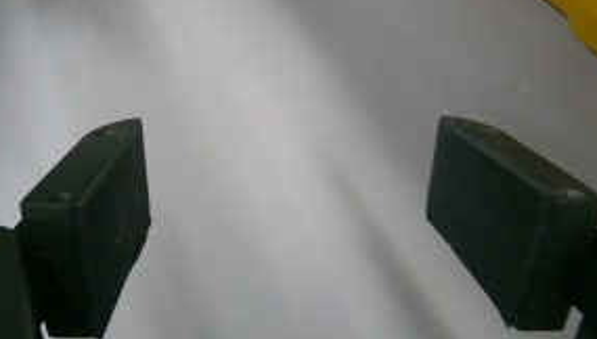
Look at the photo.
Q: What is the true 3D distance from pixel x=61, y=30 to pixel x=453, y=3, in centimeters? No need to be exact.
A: 20 cm
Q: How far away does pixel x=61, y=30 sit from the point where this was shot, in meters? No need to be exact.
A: 0.23 m
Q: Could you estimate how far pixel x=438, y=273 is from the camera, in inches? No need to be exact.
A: 6 in
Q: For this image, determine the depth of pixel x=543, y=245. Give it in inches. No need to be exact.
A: 3 in
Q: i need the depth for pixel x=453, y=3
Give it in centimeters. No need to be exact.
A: 19 cm
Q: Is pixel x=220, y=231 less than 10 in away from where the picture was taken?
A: yep
